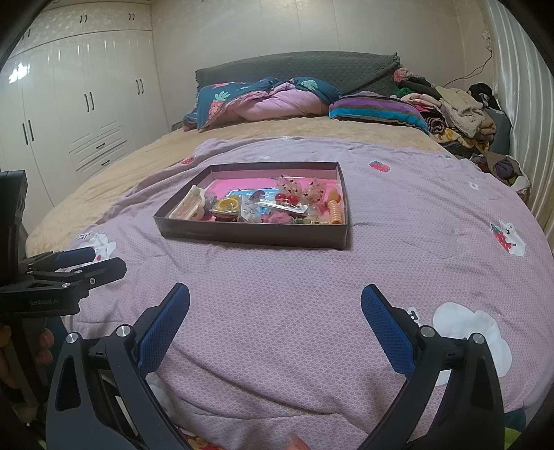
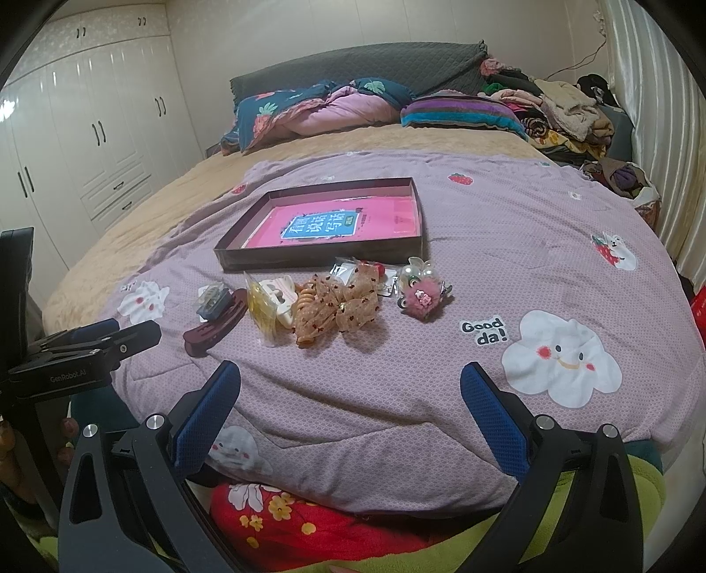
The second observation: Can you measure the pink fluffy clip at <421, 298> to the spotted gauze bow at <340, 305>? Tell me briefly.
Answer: roughly 83 millimetres
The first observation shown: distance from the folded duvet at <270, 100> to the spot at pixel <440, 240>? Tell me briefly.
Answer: Approximately 1316 millimetres.
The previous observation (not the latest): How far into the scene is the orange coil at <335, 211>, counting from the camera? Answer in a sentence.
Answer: It's 305 millimetres away.
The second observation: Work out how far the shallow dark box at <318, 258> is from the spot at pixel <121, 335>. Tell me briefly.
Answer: Just about 259 millimetres.
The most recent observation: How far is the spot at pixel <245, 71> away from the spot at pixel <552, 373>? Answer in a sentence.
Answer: The distance is about 2900 millimetres.
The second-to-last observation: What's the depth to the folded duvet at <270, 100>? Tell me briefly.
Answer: 1215 millimetres from the camera.
